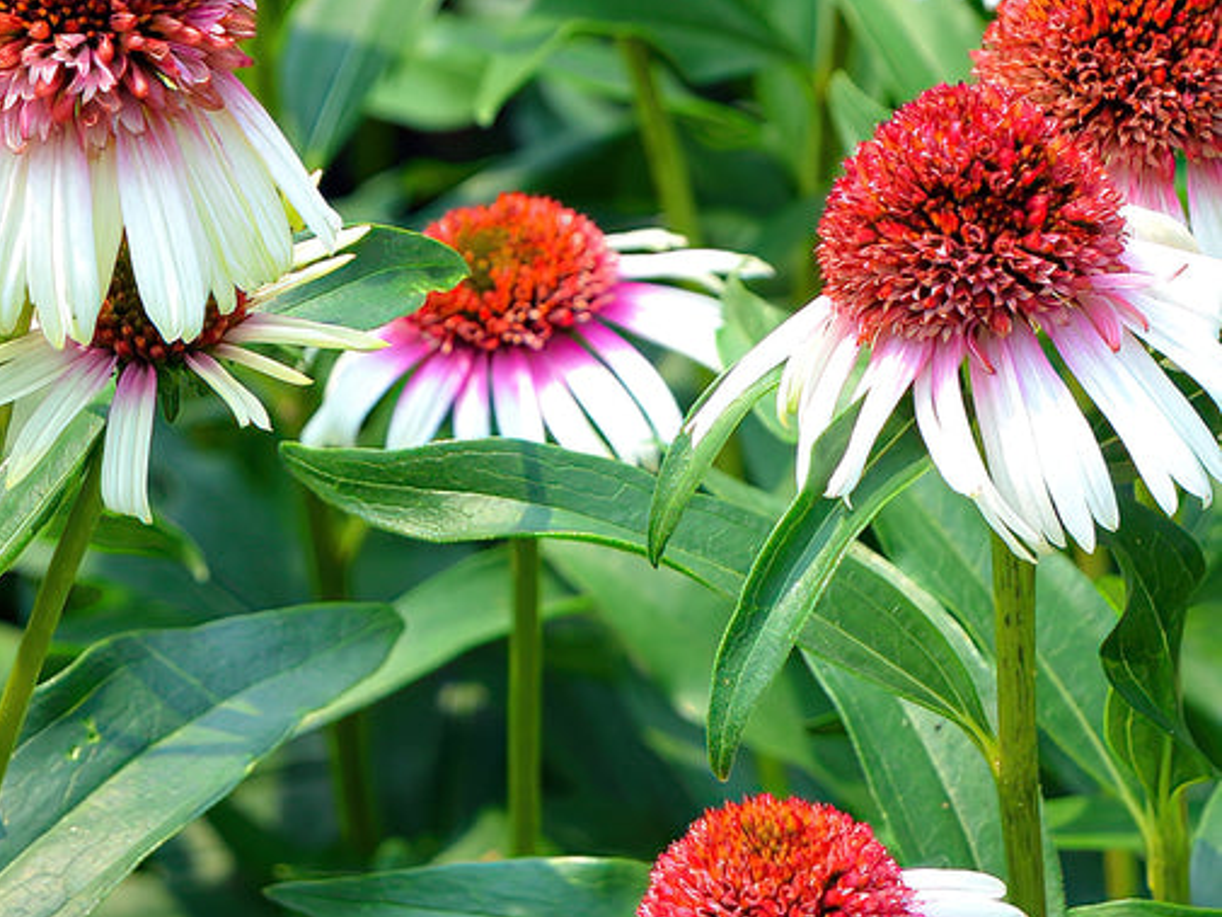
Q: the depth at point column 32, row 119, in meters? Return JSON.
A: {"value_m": 0.411}
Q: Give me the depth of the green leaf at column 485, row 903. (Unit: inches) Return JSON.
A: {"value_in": 18.5}
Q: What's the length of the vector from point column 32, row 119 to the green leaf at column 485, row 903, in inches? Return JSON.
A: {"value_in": 5.4}
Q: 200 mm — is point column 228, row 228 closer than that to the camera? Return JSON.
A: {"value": false}
